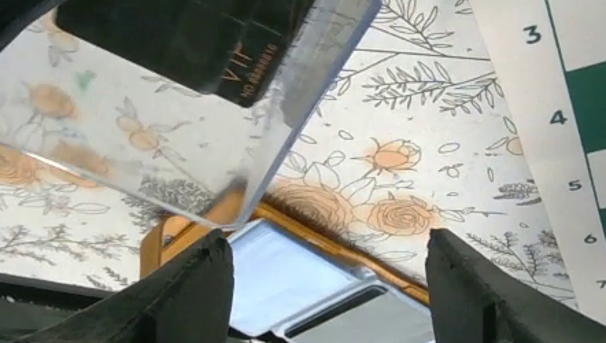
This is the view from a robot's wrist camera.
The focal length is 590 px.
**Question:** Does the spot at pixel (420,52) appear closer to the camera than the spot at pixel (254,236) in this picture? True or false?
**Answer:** True

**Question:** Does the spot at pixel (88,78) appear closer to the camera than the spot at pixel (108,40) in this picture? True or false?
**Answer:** False

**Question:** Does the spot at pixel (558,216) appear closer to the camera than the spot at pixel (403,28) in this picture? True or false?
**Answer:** False

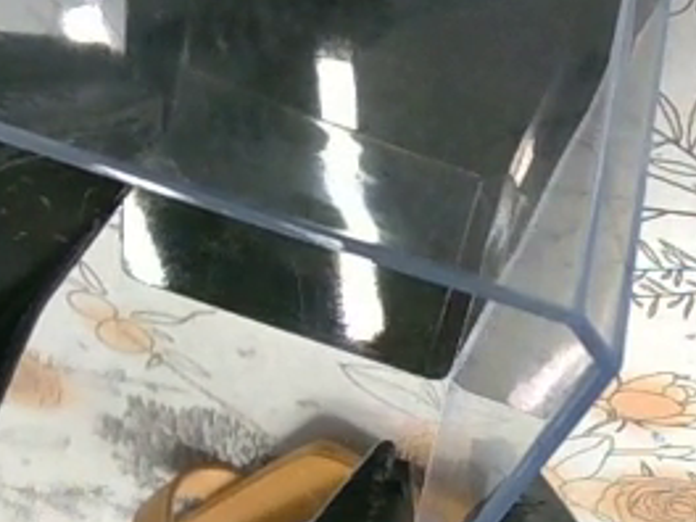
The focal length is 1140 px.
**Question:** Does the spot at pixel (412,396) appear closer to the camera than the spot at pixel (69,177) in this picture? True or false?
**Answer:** False

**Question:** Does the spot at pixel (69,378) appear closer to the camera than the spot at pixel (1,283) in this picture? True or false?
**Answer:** False

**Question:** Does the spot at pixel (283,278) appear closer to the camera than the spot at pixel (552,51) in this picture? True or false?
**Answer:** False

